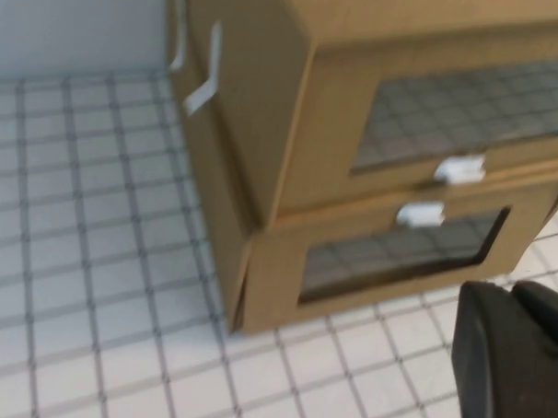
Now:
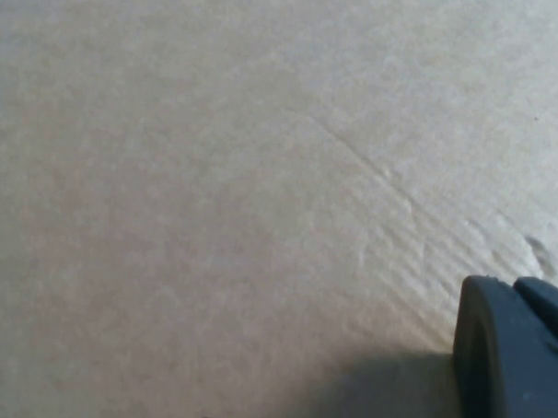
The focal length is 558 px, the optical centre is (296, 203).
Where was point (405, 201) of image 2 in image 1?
out of view
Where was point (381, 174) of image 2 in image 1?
out of view
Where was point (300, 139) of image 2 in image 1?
out of view
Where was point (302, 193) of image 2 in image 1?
out of view
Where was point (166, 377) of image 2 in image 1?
out of view
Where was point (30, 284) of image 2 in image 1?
out of view
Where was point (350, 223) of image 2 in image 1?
out of view
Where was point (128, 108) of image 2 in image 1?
out of view
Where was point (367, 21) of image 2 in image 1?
out of view
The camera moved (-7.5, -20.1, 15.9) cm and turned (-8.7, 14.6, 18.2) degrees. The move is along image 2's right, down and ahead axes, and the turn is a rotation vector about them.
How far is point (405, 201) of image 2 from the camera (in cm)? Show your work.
Match in image 1: out of view, so can't triangulate
Depth ≈ 15.3 cm
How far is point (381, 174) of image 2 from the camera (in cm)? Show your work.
Match in image 1: out of view, so can't triangulate
Depth ≈ 15.7 cm
